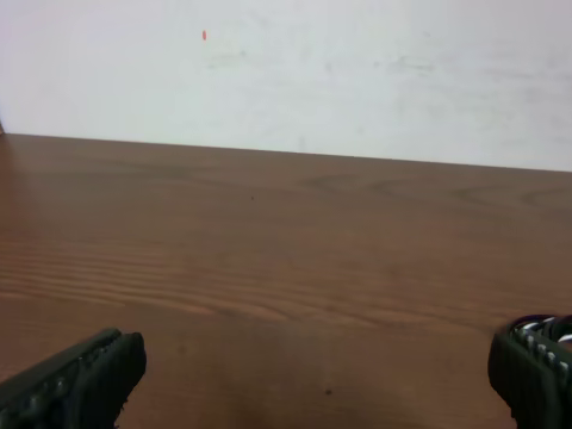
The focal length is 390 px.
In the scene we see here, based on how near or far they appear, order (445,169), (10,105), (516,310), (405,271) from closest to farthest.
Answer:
(516,310) < (405,271) < (445,169) < (10,105)

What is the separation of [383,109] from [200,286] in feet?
1.228

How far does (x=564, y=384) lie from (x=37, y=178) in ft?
2.080

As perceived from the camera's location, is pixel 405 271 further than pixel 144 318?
Yes

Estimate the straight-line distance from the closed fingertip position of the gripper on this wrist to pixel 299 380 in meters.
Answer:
0.195

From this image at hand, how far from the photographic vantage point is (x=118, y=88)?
626 millimetres

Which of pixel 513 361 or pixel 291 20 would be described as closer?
pixel 513 361

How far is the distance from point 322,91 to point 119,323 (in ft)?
1.341

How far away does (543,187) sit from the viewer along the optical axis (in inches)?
20.79

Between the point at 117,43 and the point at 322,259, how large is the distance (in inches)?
17.98

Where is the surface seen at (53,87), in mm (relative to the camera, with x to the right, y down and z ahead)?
(-371, -203, 647)

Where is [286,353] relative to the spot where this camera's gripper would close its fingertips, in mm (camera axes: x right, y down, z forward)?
(-6, 71, 198)

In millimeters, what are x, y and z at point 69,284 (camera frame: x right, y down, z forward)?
(-198, 64, 372)

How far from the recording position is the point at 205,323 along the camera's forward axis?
12.81 inches

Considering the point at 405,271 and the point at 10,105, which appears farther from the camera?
the point at 10,105

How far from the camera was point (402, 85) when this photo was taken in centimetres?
54.4

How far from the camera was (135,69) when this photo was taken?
605mm

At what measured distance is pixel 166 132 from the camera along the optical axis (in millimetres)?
649

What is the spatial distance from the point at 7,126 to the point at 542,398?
0.837 meters

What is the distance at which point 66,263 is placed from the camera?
1.305ft

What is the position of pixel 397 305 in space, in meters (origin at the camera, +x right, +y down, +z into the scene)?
(0.098, 0.080, 0.333)

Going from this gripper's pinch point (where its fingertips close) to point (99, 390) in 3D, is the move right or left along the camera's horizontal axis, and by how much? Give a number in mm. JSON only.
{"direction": "left", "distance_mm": 47}

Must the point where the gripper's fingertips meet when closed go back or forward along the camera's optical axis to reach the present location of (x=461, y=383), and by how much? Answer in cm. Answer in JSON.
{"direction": "forward", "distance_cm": 17.1}

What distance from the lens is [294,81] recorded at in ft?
1.865

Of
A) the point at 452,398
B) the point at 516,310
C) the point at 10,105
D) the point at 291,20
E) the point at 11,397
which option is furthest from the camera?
the point at 10,105

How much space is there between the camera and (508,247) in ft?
1.333

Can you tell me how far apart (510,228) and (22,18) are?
740 mm
